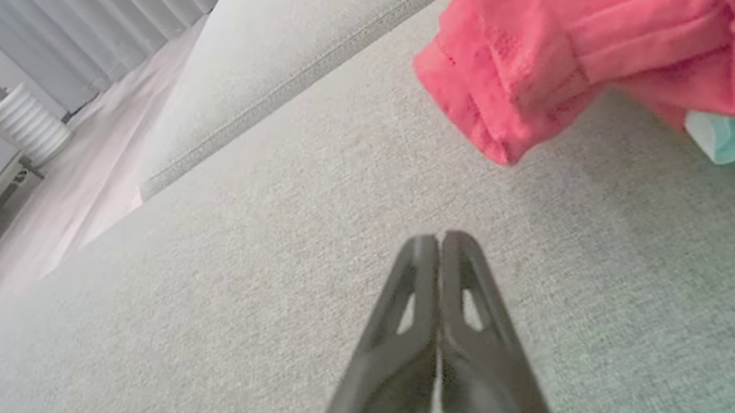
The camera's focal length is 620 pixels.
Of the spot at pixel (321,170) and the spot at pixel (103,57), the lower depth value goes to the spot at pixel (321,170).
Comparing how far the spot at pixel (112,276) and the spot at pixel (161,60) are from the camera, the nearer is the spot at pixel (112,276).
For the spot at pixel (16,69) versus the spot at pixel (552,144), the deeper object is the spot at pixel (16,69).
